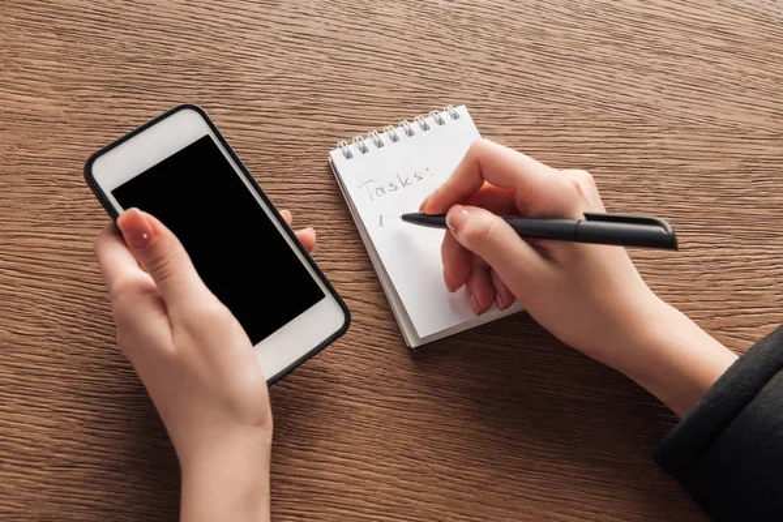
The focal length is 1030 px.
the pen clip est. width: 0.004 metres
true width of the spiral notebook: 0.082 metres
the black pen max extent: 0.127 metres
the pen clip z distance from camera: 0.478 metres
